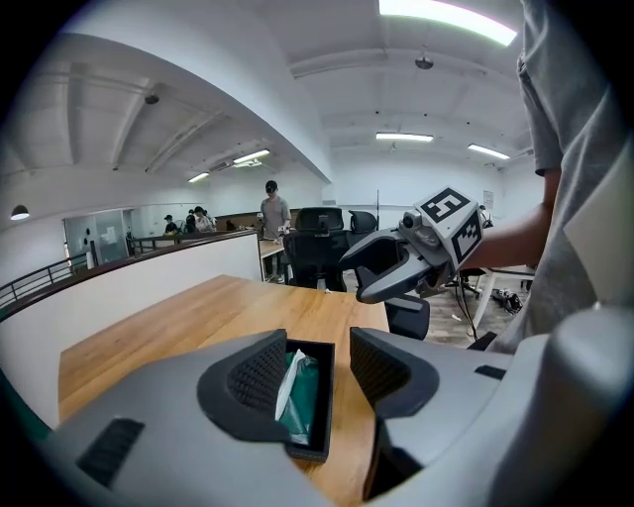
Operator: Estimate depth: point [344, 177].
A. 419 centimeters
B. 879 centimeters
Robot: A.
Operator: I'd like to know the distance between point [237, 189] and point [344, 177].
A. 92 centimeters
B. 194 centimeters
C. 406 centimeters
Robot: C.
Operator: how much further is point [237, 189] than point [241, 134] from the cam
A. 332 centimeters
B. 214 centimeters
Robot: B.
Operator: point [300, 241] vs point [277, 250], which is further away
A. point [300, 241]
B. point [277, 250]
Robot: B.
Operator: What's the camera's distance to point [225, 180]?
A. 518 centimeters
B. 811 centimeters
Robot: A.
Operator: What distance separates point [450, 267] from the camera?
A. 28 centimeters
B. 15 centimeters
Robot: B.
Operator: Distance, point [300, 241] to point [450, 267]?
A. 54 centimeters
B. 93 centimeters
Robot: B.
